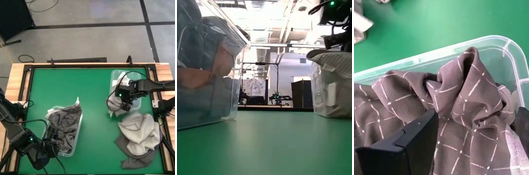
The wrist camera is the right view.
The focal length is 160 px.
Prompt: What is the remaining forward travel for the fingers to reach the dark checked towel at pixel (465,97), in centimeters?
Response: 5.1 cm from the fingertips.

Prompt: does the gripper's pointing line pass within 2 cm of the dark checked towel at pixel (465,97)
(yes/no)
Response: Yes

